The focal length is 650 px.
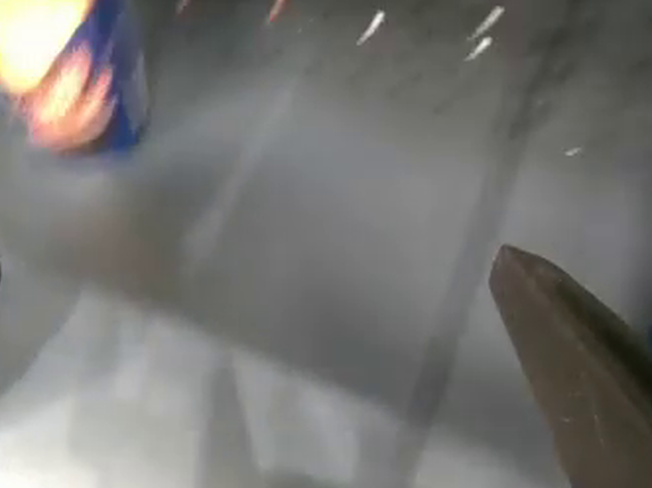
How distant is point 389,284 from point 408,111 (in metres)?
0.100

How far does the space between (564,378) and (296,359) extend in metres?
0.209

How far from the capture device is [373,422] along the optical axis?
29.1 cm

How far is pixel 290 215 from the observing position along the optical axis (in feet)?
1.114

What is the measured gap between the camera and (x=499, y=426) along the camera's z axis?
0.296m

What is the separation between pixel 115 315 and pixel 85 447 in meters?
0.066

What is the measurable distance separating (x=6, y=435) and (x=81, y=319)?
0.213 ft

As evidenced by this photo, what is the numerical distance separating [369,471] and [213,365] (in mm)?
84

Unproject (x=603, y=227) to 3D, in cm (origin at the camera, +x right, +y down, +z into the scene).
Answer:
(13.0, -0.7, 33.8)

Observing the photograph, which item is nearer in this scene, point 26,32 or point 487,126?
point 26,32

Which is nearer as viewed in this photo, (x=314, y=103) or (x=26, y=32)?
(x=26, y=32)

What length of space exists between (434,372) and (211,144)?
169 millimetres

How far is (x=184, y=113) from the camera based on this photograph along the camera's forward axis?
363 millimetres

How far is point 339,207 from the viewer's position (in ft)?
1.124

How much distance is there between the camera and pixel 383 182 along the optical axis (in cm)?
35.0

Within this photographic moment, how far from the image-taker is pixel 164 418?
283 millimetres

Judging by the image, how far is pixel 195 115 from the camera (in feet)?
1.189

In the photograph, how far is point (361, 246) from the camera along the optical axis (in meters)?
0.331

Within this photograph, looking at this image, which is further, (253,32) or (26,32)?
(253,32)

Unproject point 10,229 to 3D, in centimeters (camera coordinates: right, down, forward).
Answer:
(-17.0, -0.9, 32.7)

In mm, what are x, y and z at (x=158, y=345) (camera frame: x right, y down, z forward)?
(-80, 49, 301)
